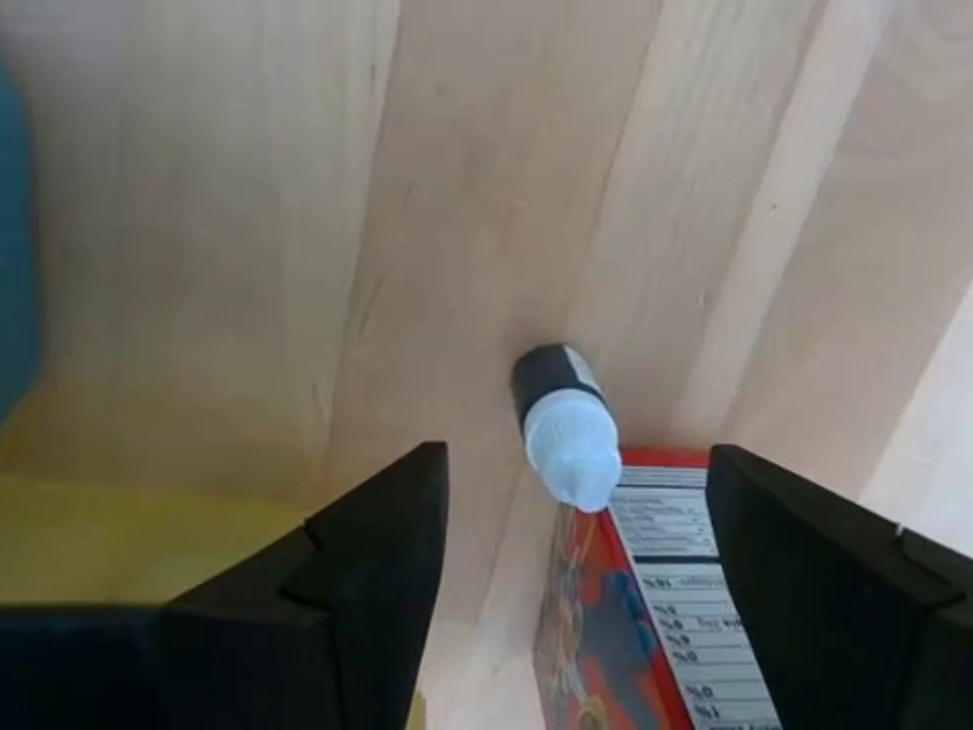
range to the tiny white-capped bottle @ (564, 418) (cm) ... 12
